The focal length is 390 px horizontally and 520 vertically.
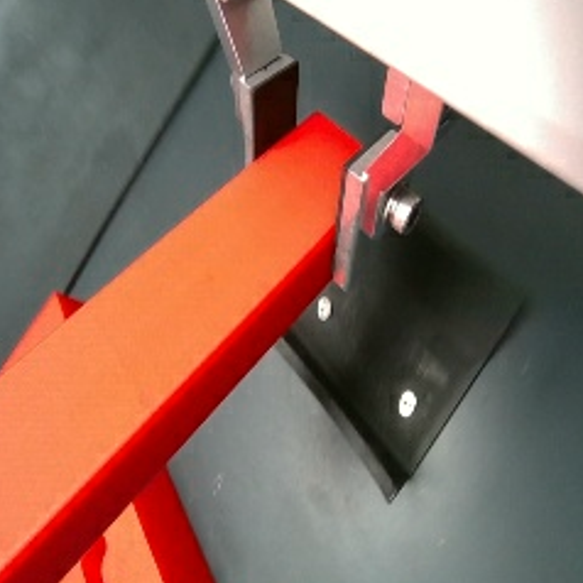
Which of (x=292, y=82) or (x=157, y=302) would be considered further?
(x=292, y=82)

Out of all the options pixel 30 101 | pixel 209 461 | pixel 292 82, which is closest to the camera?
pixel 292 82

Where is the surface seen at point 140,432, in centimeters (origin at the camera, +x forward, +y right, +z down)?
(10.7, -4.3, 3.0)

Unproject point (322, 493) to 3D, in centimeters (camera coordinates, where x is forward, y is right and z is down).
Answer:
(26.7, 2.1, 10.6)

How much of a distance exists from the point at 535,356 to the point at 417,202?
0.164 m

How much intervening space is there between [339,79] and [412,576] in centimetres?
28.3

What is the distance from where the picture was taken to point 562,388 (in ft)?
0.745

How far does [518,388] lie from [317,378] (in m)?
0.124

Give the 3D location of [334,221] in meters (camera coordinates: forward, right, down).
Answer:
(0.143, 0.016, -0.019)

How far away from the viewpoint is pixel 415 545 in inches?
9.43

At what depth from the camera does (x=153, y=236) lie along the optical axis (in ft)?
1.208

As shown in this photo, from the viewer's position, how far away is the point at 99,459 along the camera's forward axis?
102mm

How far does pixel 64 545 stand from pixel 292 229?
0.101m

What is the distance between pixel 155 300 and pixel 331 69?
26.0 centimetres

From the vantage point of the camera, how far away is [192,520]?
11.78 inches

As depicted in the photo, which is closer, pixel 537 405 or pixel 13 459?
pixel 13 459

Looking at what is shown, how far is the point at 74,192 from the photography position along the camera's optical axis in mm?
373

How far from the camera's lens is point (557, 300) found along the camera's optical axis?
0.775 feet

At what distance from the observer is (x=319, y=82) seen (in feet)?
1.084

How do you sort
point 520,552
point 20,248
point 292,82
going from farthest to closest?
1. point 20,248
2. point 520,552
3. point 292,82

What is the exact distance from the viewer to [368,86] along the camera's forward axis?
312 mm

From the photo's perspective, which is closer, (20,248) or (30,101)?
(30,101)

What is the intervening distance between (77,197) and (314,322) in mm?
262
